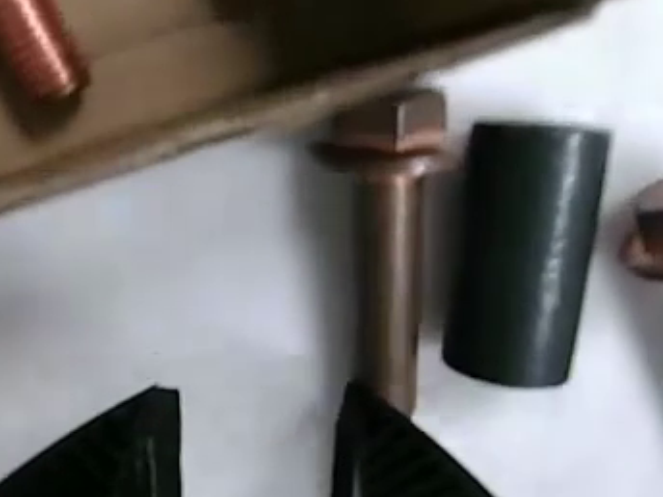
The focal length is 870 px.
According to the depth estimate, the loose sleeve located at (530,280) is 11.8 centimetres from the camera.
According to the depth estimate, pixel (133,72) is 11.9 centimetres from the camera.
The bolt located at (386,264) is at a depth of 12.3 centimetres.
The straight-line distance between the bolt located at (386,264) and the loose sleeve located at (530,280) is 1.9 centimetres.
